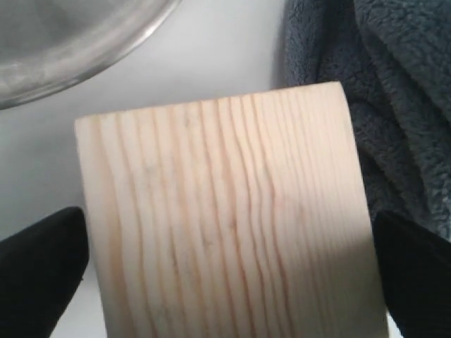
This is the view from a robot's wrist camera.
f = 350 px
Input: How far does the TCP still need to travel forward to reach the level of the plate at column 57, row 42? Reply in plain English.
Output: In the gripper's forward direction, the gap from the tips to the plate at column 57, row 42 measures 7.3 centimetres.
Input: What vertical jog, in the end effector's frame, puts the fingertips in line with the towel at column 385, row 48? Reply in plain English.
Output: The TCP, moving up or down in gripper coordinates to center on the towel at column 385, row 48, needs to go 6.4 centimetres up.
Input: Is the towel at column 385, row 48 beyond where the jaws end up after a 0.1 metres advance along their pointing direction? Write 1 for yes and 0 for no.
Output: 0
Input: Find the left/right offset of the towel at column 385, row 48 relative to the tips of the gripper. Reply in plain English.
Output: Measured left/right from the fingertips, the towel at column 385, row 48 sits 6.6 centimetres to the right.
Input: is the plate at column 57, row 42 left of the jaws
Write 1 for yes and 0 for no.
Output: 1
